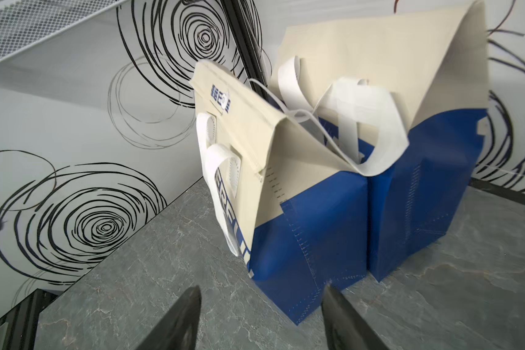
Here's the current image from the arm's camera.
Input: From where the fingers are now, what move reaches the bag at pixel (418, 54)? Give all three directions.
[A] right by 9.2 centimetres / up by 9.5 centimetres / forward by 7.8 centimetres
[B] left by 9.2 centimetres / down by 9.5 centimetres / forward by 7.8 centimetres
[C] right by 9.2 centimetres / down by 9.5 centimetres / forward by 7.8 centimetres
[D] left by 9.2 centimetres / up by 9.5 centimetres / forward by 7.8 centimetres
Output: [A] right by 9.2 centimetres / up by 9.5 centimetres / forward by 7.8 centimetres
